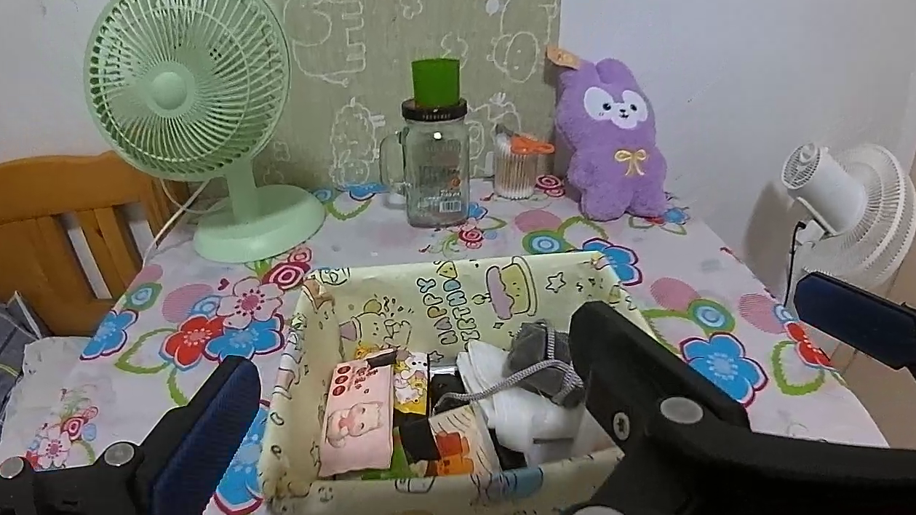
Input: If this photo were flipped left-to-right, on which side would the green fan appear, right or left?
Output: right
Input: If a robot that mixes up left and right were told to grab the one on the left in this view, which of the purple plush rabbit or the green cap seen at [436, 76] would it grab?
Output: the purple plush rabbit
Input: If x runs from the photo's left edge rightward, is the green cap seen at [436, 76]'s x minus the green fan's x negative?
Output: no
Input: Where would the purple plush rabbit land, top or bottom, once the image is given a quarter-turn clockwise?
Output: bottom
